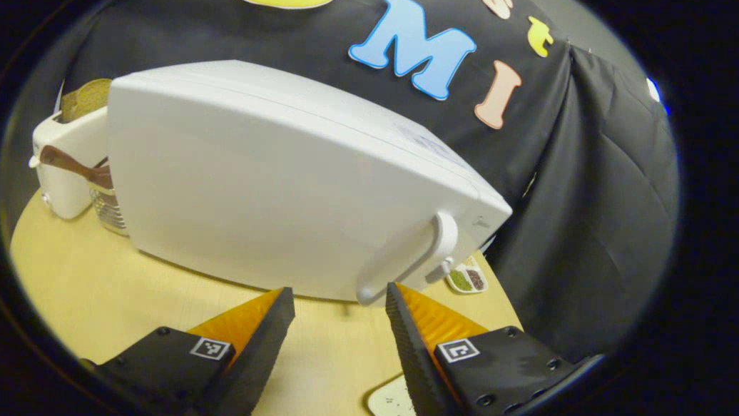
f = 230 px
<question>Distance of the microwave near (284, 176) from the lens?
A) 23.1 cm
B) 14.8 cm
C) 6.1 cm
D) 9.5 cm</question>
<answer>B</answer>
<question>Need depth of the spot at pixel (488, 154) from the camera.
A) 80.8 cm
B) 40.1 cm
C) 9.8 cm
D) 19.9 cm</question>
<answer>A</answer>
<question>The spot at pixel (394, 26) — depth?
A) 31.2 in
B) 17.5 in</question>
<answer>B</answer>
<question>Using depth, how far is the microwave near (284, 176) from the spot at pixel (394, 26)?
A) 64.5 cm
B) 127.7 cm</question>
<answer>A</answer>
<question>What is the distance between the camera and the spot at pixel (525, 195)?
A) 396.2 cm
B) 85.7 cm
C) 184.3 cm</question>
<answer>B</answer>
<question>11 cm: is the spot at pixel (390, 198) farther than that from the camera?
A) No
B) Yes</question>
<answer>B</answer>
